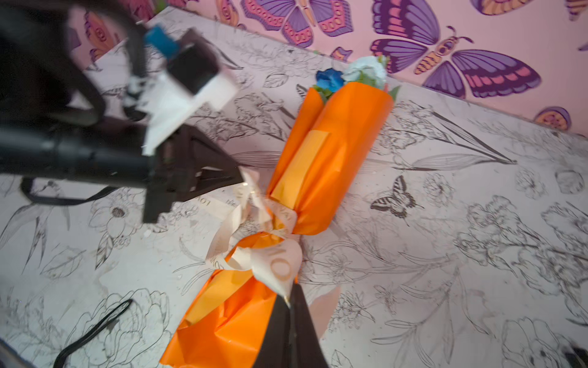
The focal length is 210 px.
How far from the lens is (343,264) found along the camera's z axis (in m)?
0.317

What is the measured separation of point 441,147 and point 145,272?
0.563m

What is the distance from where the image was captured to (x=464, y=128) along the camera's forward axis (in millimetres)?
438

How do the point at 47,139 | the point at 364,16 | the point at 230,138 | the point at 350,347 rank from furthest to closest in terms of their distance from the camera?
the point at 364,16 > the point at 230,138 > the point at 350,347 > the point at 47,139

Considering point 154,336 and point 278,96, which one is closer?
point 154,336

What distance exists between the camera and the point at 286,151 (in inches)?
13.07

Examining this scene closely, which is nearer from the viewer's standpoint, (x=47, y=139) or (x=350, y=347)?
(x=47, y=139)

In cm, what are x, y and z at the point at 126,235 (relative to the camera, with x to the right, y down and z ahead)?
(-25.7, 8.5, 32.9)

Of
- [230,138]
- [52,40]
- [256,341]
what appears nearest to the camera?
[52,40]

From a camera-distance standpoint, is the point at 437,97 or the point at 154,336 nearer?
the point at 154,336

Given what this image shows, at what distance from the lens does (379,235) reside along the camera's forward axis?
0.336 metres

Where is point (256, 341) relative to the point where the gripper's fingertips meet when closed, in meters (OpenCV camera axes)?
(-0.036, 0.127, 0.148)

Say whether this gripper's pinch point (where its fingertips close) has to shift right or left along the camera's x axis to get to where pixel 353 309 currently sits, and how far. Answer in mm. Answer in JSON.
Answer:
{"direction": "right", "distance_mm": 93}

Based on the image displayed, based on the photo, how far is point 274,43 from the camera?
1.823 ft

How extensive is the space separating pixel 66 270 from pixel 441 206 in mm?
603

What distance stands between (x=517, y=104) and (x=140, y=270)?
31.79 inches

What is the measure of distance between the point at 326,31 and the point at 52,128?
557 millimetres

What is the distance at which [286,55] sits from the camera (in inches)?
21.00

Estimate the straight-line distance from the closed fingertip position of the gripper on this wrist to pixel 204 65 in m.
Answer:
0.149

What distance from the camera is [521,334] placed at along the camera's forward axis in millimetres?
282

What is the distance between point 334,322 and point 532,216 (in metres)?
0.385

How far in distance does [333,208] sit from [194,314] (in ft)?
0.676

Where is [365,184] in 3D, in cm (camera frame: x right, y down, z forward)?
(13.9, 1.0, 37.6)

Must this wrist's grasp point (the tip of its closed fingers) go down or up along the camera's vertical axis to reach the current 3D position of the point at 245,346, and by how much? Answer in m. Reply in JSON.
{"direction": "down", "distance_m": 0.132}

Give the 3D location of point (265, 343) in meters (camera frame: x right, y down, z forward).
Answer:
(-0.007, 0.047, 0.064)

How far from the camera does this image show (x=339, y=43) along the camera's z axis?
53.1cm

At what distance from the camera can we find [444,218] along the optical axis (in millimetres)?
352
